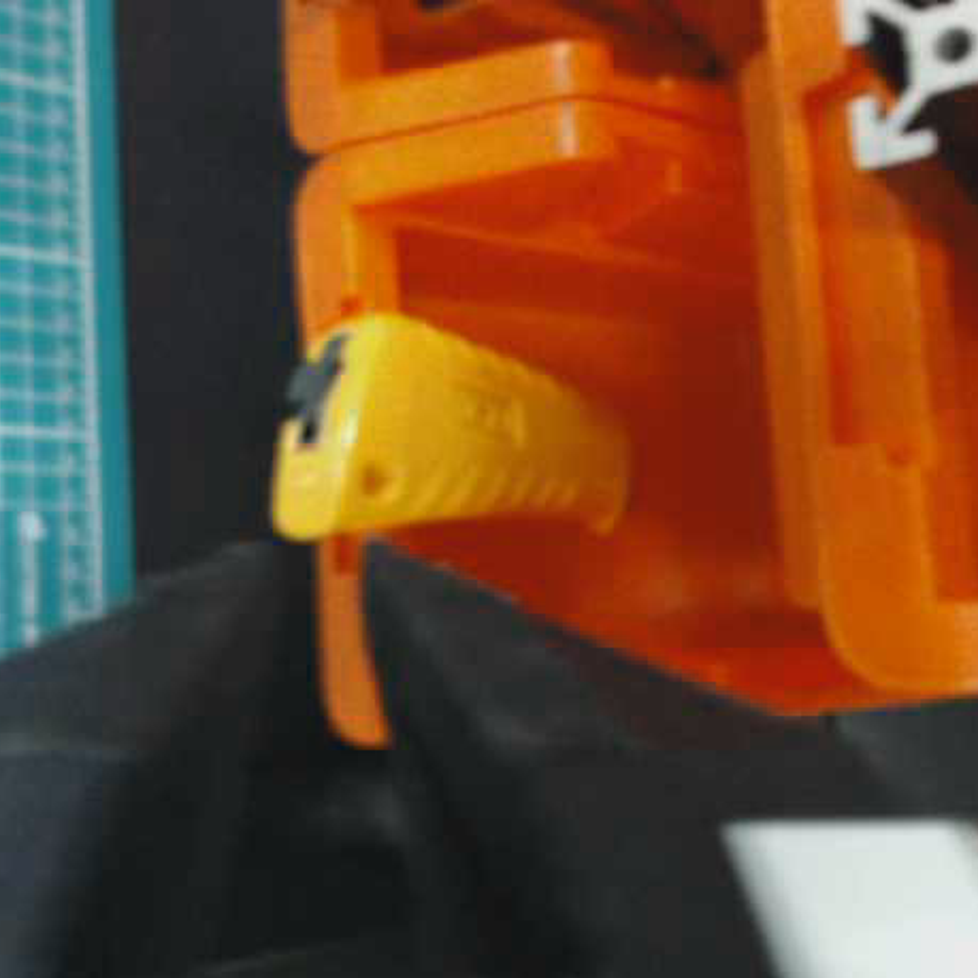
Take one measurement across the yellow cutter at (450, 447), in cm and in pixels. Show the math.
Real span ≈ 3.1 cm
Endpoints: (447, 333), (452, 518)
Span in the image = √((452 − 447)² + (518 − 333)²) = 185 px
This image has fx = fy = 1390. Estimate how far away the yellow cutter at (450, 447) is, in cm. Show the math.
Depth = focal length × real span ÷ span in the image = 1390 × 3.1 ÷ 185 = 23.3 cm
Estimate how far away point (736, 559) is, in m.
0.332
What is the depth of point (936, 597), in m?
0.160
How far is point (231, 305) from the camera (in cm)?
40.0
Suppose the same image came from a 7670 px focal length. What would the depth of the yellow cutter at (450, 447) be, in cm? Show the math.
Depth = focal length × real span ÷ span in the image = 7670 × 3.1 ÷ 185 = 128.5 cm
